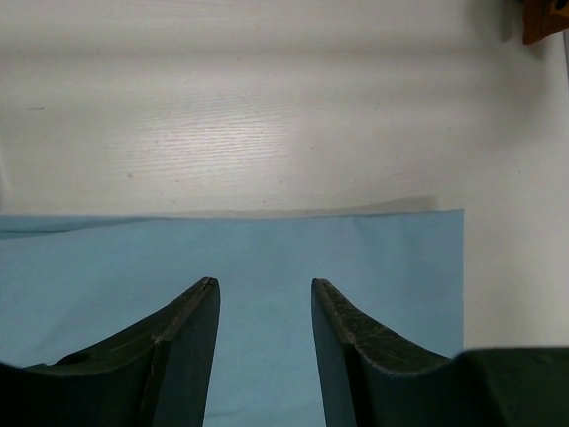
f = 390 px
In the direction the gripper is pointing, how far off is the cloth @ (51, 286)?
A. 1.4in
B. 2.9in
B

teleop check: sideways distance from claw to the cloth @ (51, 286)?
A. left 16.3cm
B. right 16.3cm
A

